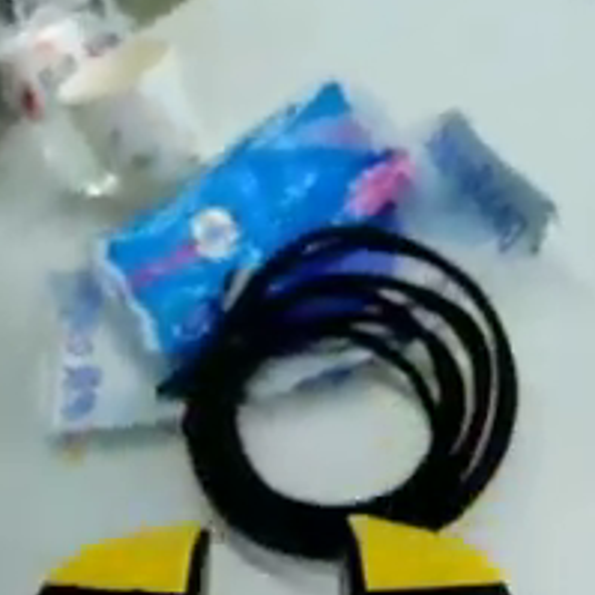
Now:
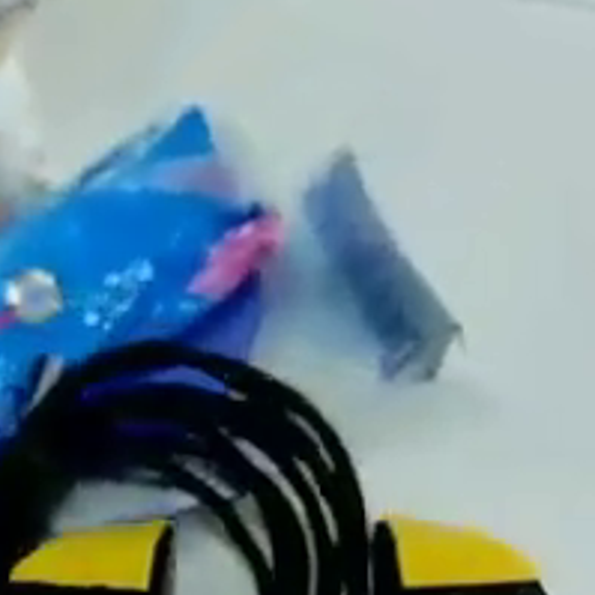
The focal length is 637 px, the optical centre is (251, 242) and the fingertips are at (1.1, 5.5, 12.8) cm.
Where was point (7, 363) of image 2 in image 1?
[196, 284]
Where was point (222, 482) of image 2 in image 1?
[392, 338]
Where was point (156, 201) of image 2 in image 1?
[305, 154]
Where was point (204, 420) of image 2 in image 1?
[377, 294]
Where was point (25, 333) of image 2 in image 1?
[206, 262]
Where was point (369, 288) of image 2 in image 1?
[483, 194]
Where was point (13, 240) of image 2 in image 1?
[191, 190]
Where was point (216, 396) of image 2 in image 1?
[383, 276]
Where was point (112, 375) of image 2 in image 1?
[296, 269]
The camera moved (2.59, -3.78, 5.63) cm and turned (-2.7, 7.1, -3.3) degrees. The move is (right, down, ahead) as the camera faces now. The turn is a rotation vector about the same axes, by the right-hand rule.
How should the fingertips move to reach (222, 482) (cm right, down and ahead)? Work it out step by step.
Same point in image 1: (392, 338)
Lens distortion: large, but it mostly cancels out here
Corrected for the turn = (392, 338) rotated by (2.7, -7.1, 3.3) degrees = (306, 311)
Disparity in y = 311 − 482 = -171 px
Pixels from centre = 311 − 242 = 69 px
Depth = (focal length × move down − pixels from centre × move ahead) ÷ disparity = (637 × (-3.78) − 69 × 5.63) ÷ (-171) = (-2407.86 − 388.47) ÷ (-171) = -2796.33 ÷ (-171) = 16.4 cm
Right of the camera ≈ -0.8 cm
Down from the camera ≈ 6.5 cm
From the fingertips = (right, down, depth) − fingertips = (-0.8, 6.5, 16.4) − (1.1, 5.5, 12.8) = (-1.9, 1.0, 3.6) cm
Would the fingertips close on that exact spot? no
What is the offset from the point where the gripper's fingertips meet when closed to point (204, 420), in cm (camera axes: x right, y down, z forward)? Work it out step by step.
Same point in image 1: (377, 294)
Lens distortion: small
Corrected for the turn = (377, 294) rotated by (2.7, -7.1, 3.3) degrees = (294, 268)
Disparity in y = 268 − 420 = -152 px
Pixels from centre = 268 − 242 = 26 px
Depth = (focal length × move down − pixels from centre × move ahead) ÷ disparity = (637 × (-3.78) − 26 × 5.63) ÷ (-152) = (-2407.86 − 146.38) ÷ (-152) = -2554.24 ÷ (-152) = 16.8 cm
Right of the camera = (x − centre x) × depth ÷ focal length = (204 − 251) × 16.8 ÷ 637 = -1.2 cm
Down from the camera = (y − centre y) × depth ÷ focal length = (420 − 242) × 16.8 ÷ 637 = 4.7 cm
From the fingertips = (right, down, depth) − fingertips = (-1.2, 4.7, 16.8) − (1.1, 5.5, 12.8) = (-2.3, -0.8, 4.0) cm
Would the fingertips close on that exact spot? no
